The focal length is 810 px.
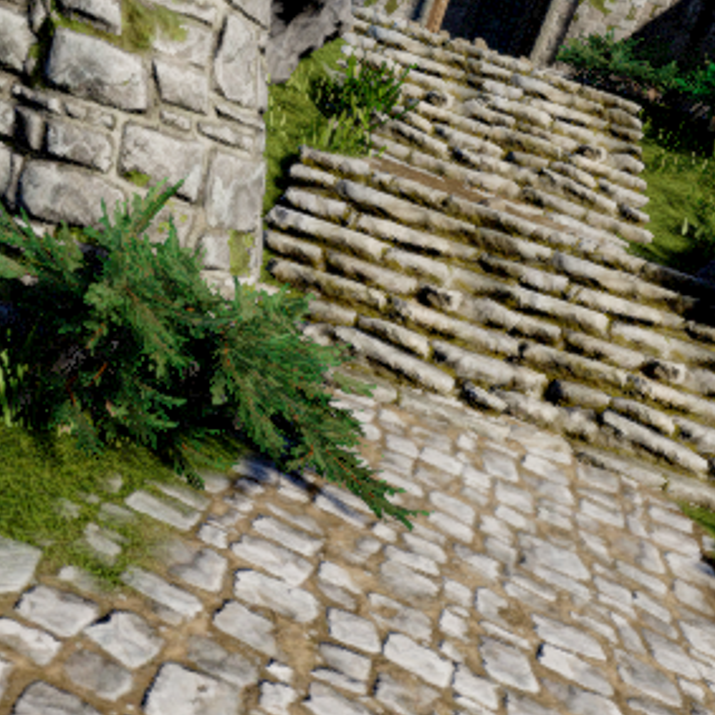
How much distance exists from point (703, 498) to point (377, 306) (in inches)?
132

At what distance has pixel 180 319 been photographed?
12.6 ft

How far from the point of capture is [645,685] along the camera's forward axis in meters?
4.37

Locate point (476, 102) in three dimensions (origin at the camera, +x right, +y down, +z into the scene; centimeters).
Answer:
(148, -322, 1178)

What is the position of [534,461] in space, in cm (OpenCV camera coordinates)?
(146, 92, 696)

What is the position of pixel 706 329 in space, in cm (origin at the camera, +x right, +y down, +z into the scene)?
(354, -18, 900)

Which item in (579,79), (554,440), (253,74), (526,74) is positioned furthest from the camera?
(579,79)

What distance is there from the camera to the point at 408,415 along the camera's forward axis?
691 cm

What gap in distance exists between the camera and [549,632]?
177 inches

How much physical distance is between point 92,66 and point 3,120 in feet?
2.33

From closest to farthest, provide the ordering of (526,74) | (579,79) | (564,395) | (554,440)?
(554,440) → (564,395) → (526,74) → (579,79)

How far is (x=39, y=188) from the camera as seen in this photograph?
202 inches

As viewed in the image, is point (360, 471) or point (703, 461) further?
point (703, 461)

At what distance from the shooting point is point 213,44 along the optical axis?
17.9 ft

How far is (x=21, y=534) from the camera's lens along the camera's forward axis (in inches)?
128

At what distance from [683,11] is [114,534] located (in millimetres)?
15283

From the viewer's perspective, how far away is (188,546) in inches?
147

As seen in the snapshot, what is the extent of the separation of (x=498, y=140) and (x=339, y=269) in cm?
449

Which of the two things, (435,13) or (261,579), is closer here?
(261,579)

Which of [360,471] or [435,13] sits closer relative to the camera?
[360,471]

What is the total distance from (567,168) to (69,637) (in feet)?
32.5

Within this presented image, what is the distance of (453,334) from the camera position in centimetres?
779

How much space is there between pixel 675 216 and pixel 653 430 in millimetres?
4948
